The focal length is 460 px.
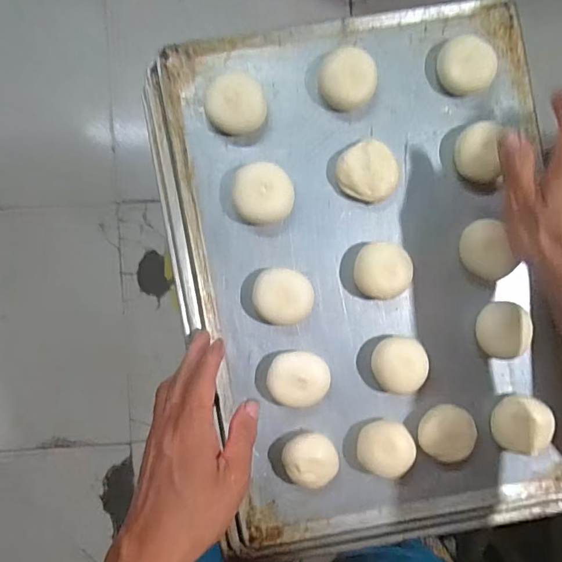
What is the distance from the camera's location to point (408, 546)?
0.578 m

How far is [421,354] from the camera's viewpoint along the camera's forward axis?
404 millimetres

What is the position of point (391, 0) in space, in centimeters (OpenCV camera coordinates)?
(27.0, -68.6, 112.8)

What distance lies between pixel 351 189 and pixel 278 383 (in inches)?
7.14

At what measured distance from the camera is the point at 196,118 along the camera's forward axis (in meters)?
0.407

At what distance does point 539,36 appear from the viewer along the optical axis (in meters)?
1.109

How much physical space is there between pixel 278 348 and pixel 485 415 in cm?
20.1

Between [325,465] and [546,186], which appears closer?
[546,186]

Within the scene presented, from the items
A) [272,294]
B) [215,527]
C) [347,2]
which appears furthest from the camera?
[347,2]

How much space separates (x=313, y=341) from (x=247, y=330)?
6.1 cm

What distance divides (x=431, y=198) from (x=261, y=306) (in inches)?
7.26

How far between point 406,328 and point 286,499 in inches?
7.54

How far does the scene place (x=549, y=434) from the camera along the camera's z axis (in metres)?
0.407

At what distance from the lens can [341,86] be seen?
1.299ft

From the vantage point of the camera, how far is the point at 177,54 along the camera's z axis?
15.79 inches

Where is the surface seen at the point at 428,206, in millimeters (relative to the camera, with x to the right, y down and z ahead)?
(135, -68, 425)

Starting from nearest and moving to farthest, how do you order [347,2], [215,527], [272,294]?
1. [215,527]
2. [272,294]
3. [347,2]

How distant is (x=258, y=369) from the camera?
41.8cm

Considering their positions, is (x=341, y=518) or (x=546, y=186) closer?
(x=546, y=186)

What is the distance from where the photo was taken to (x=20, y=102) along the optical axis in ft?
3.879

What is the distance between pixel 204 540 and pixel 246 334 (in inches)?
6.70

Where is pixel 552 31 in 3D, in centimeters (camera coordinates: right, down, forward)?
(65.0, -59.8, 110.5)

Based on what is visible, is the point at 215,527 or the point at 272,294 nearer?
the point at 215,527
